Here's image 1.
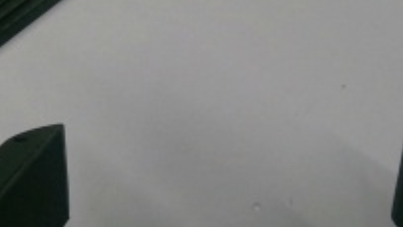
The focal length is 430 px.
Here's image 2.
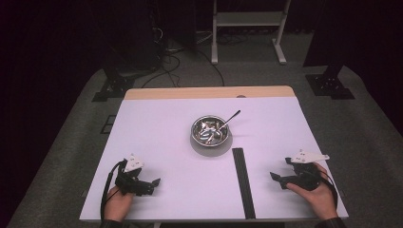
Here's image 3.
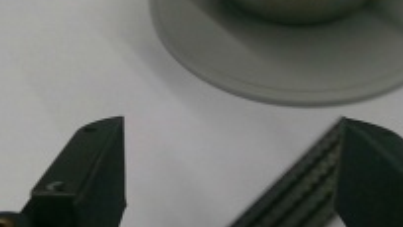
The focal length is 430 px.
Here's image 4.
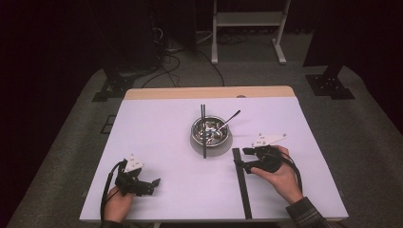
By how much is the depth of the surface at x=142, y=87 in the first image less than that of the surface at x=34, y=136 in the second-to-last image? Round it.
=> 5 cm
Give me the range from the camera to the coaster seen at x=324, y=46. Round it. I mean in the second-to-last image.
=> about 20 cm
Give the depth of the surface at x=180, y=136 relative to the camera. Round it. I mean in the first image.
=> about 14 cm
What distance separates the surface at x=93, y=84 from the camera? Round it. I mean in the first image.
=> about 15 cm
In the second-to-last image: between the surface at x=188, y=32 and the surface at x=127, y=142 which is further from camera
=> the surface at x=188, y=32
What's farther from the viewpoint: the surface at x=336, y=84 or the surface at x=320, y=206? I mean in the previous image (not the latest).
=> the surface at x=336, y=84
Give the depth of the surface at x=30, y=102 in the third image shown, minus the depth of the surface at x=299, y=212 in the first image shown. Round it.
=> 8 cm
